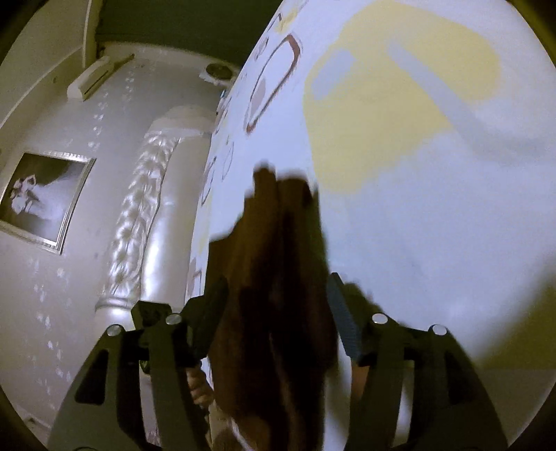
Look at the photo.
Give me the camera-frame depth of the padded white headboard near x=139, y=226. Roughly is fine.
1120 mm

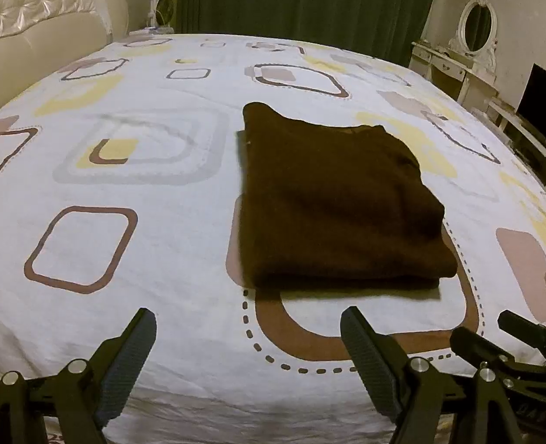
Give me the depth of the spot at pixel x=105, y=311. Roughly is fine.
166 mm

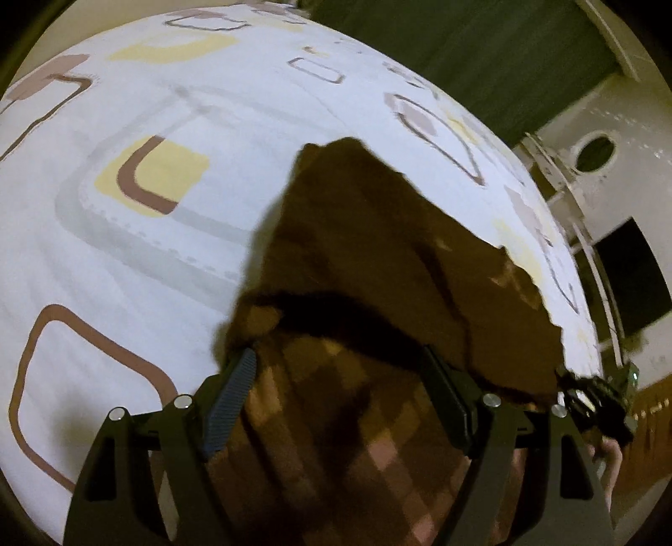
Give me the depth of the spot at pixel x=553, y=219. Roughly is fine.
910 mm

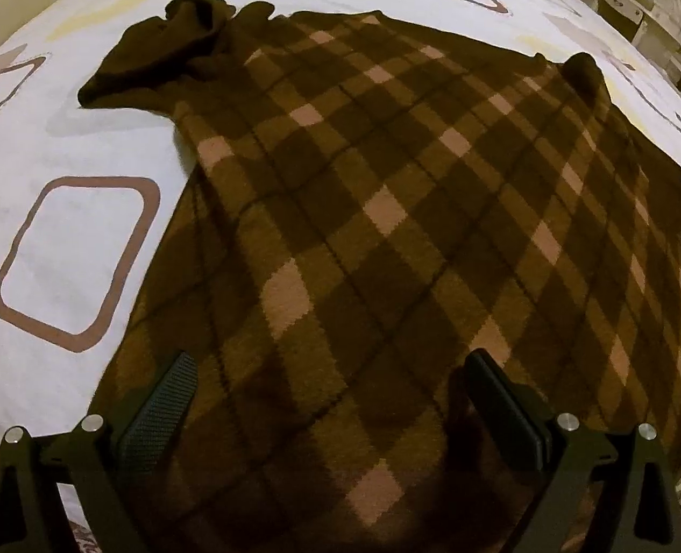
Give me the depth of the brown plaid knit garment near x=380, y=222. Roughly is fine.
147 mm

